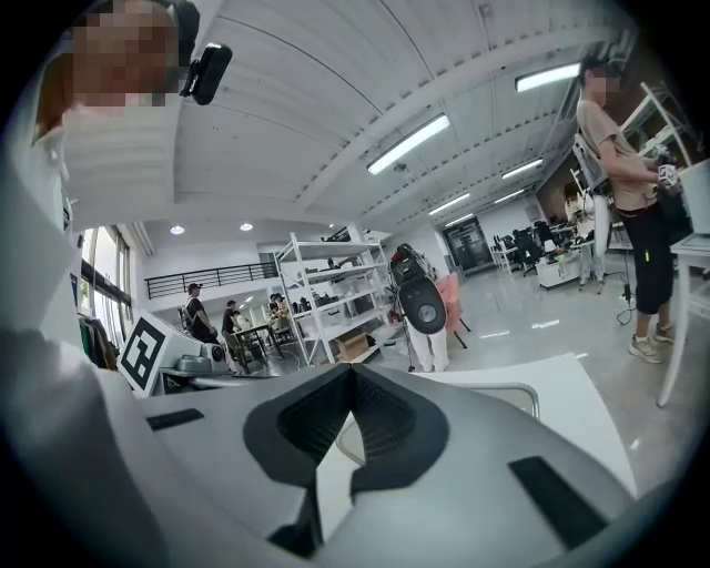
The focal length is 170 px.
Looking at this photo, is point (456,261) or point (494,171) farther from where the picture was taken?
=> Point (456,261)
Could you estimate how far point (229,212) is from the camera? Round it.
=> 7 feet
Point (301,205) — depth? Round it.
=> 9 feet
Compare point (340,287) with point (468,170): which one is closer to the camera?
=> Point (340,287)
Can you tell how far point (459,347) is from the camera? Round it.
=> 6 feet
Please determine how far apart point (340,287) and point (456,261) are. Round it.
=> 14 feet
